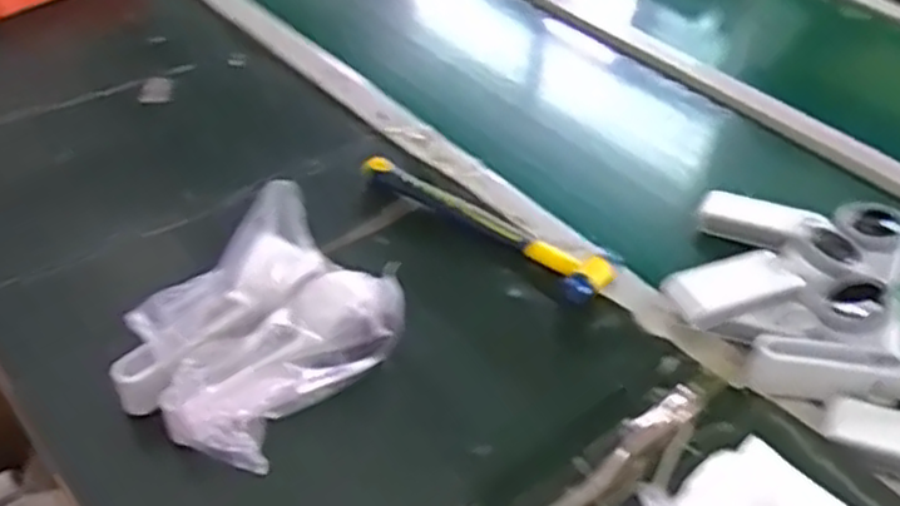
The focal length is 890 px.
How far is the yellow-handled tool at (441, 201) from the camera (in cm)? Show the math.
Edges: (361, 168), (615, 278)
Physical size across the line of sight ≈ 23.6 cm
Size in pixels = √((615 − 361)² + (278 − 168)²) = 277 px
Distance from the camera = focal length × physical size / size in pixels = 890 × 23.6 / 277 = 75.8 cm
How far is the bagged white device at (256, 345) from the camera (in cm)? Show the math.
Edges: (122, 407), (308, 226)
Physical size across the line of sight ≈ 18.0 cm
Size in pixels = √((308 − 122)² + (407 − 226)²) = 260 px
Distance from the camera = focal length × physical size / size in pixels = 890 × 18.0 / 260 = 61.6 cm
